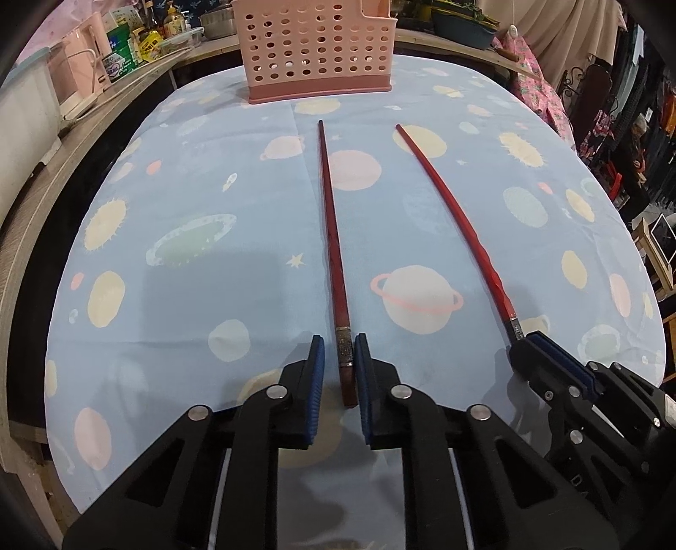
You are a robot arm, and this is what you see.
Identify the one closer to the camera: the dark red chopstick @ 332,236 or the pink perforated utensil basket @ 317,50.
the dark red chopstick
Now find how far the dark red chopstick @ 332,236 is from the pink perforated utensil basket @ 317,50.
24cm
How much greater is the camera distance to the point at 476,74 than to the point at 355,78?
12cm
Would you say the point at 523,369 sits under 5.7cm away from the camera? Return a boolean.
false
